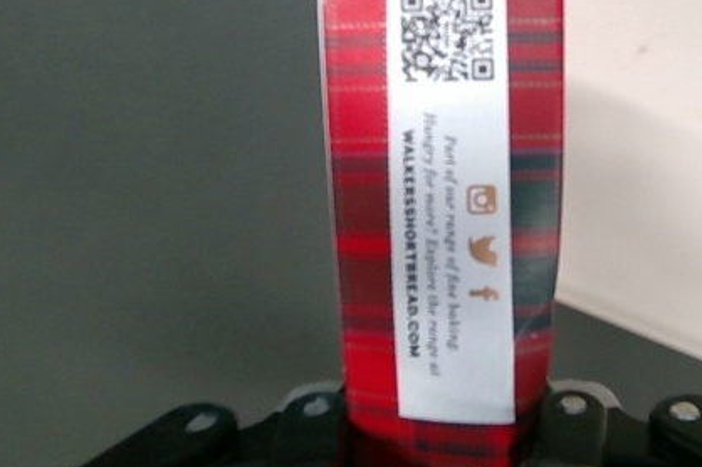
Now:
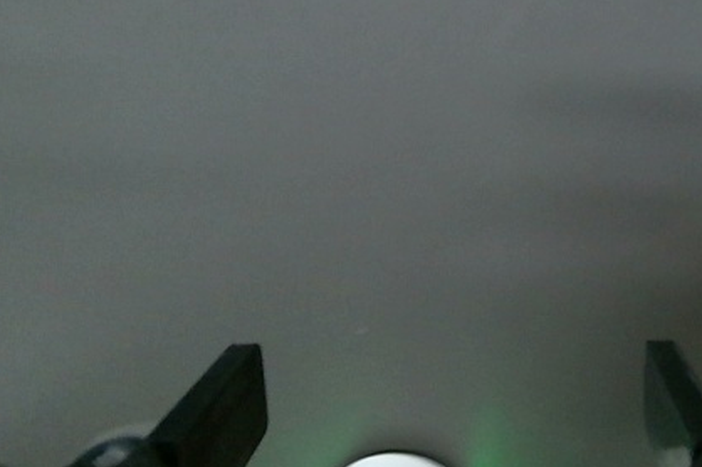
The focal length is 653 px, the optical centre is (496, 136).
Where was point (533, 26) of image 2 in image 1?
[63, 180]
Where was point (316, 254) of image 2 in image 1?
out of view
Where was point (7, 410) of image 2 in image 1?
out of view
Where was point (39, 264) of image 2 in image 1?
out of view
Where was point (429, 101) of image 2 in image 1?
out of view
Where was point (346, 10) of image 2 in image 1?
out of view
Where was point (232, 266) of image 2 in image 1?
out of view
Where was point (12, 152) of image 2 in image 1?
out of view
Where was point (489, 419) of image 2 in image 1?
out of view
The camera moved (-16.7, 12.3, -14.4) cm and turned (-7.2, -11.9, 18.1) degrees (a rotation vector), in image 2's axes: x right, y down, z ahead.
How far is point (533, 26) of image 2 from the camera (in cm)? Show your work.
In image 1: (63, 180)
Lens distortion: small
Corrected for the turn = (63, 180) rotated by (7.2, 11.9, -18.1) degrees = (257, 197)
Disparity in x = 257 - 533 = -276 px
Pixels from centre = 257 - 496 = -239 px
Depth = (focal length · move right - pixels from centre · move ahead) / disparity = (653 · (-16.7) - (-239) · (-14.4)) / (-276) = (-10905.1 - 3441.6) / (-276) = -14346.7 / (-276) = 52.0 cm
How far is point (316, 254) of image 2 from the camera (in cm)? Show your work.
In image 1: out of view, so can't triangulate
Estimated depth ≈ 59.9 cm
